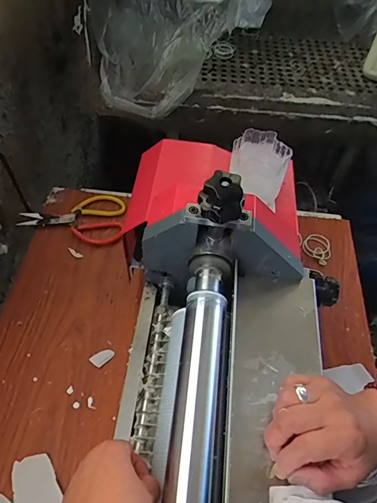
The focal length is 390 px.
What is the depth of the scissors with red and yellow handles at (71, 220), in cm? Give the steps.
Edge pixels: (19, 213), (121, 230)
True size ≈ 19.9 cm
Apparent size = sqrt((121 - 19)^2 + (230 - 213)^2) = 103 px
Distance = focal length * true size / apparent size = 390 * 19.9 / 103 = 75.3 cm
